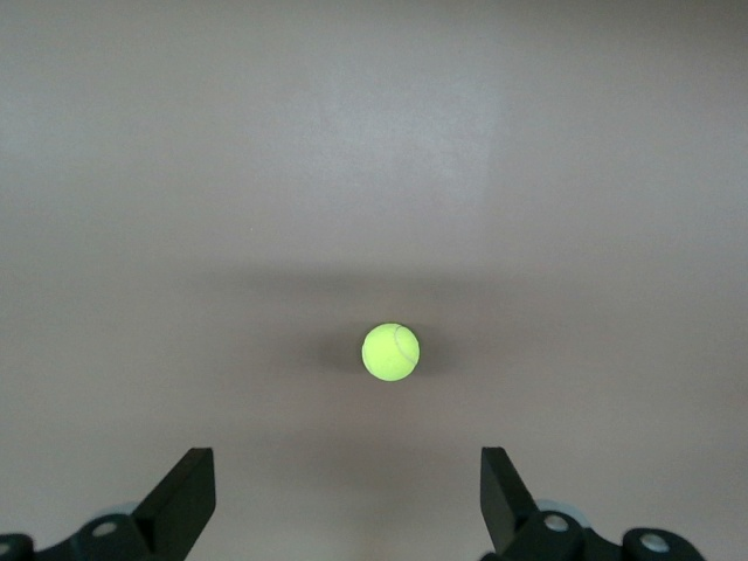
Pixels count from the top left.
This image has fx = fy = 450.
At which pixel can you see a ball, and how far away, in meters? (x=392, y=351), 0.473 metres
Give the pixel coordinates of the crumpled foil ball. not in the image
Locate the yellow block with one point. yellow block not found
